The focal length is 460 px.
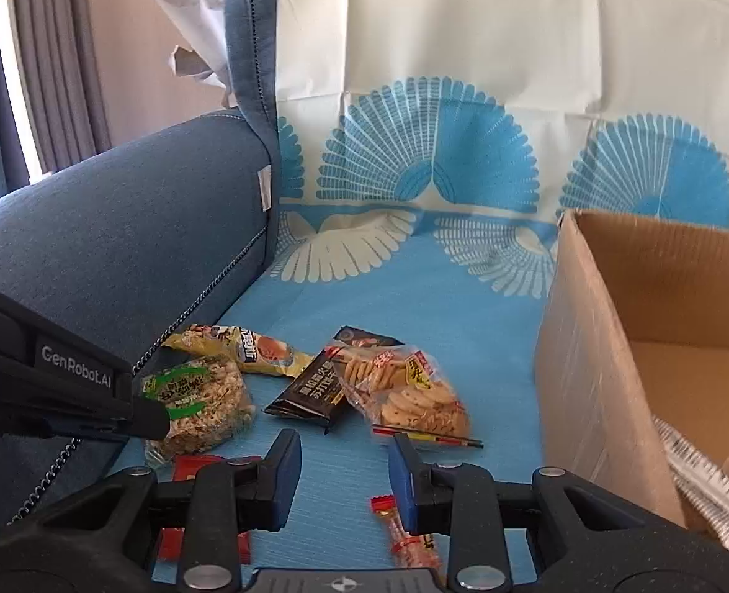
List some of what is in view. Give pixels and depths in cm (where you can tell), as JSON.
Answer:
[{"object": "red packet", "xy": [183, 469]}, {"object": "thin red-and-orange stick snack", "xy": [407, 541]}, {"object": "cake", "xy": [208, 408], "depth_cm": 29.0}, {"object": "cloth", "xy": [350, 303], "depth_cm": 43.9}, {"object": "box", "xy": [599, 353], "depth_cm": 18.5}]

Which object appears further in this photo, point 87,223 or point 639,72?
point 639,72

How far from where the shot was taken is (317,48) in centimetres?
51.3

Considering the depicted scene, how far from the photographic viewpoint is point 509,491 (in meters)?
0.086

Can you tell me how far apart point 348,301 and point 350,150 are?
0.198 m

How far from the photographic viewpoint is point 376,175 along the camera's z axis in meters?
0.530

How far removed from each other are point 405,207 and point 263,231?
0.171 meters

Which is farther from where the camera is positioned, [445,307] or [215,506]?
[445,307]

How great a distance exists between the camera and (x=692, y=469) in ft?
0.607

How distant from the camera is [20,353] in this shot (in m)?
0.090

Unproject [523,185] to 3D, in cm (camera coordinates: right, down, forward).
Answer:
(18.8, -13.3, 51.5)

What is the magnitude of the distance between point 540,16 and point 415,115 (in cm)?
20.8

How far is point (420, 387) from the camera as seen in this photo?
0.290 meters

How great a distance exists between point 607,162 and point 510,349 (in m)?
0.296

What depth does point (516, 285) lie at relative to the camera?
453 millimetres

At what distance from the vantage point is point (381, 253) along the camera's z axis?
1.687ft

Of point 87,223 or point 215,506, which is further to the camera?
point 87,223

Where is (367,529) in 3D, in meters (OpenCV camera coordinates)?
(0.003, 0.130, 0.236)
